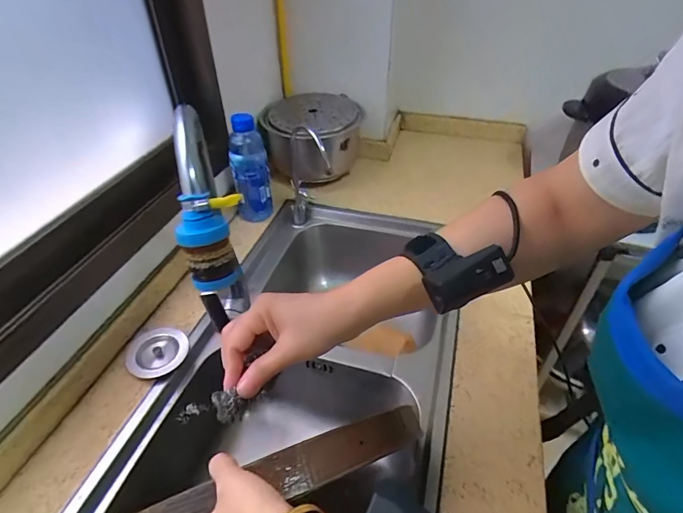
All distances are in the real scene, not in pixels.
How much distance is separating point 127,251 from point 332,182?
488 mm

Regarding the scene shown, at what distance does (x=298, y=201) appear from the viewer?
2.918ft

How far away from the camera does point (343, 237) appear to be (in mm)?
905

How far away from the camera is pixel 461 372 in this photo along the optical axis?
57.9cm

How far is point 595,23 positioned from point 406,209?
865 millimetres

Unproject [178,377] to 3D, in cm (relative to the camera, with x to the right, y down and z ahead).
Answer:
(-23.4, 17.4, 59.0)

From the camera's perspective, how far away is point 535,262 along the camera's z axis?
0.38 m

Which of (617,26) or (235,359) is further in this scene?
(617,26)

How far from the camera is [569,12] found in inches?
47.11

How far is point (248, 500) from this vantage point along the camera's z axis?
0.953ft

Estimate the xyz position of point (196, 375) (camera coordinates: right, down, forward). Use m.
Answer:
(-0.222, 0.182, 0.631)

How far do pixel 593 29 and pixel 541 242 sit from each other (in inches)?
48.95

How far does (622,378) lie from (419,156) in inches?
35.95

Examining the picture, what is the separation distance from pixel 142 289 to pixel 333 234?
15.92 inches

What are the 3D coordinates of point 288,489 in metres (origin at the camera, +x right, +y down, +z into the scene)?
(-0.043, 0.189, 0.333)

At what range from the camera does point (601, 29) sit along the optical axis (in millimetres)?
1254

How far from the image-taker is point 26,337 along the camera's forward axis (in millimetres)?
488

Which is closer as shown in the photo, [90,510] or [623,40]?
[90,510]

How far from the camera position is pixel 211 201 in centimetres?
33.9

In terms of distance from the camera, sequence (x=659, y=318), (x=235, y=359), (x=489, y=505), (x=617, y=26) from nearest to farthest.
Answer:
1. (x=659, y=318)
2. (x=235, y=359)
3. (x=489, y=505)
4. (x=617, y=26)

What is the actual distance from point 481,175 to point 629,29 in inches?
29.71

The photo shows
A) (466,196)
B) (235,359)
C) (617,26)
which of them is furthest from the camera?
(617,26)

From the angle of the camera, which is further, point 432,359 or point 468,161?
point 468,161
